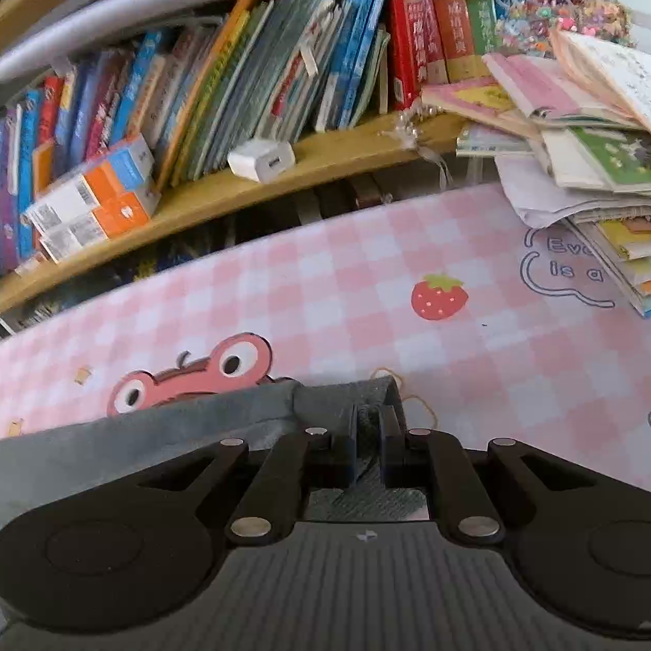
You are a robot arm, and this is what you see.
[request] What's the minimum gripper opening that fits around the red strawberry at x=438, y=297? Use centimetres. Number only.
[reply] 3.8
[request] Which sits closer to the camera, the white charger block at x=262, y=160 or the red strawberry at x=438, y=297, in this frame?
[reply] red strawberry
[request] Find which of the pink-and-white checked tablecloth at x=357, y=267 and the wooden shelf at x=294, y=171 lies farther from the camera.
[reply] wooden shelf
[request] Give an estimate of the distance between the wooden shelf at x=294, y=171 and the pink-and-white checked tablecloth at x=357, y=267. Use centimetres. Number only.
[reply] 11.9
